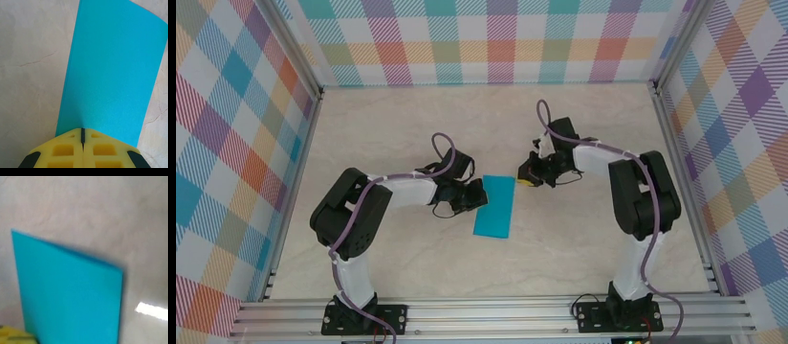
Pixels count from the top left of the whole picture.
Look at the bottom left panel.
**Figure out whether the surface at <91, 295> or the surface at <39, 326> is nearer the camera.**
surface at <91, 295>

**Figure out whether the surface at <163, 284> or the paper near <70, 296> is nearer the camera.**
surface at <163, 284>

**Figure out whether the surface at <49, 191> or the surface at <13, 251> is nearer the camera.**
surface at <49, 191>

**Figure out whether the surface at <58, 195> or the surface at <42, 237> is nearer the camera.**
surface at <58, 195>

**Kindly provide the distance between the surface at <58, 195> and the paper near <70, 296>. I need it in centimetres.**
5.8

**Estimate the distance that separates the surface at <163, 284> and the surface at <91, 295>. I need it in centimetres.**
4.4

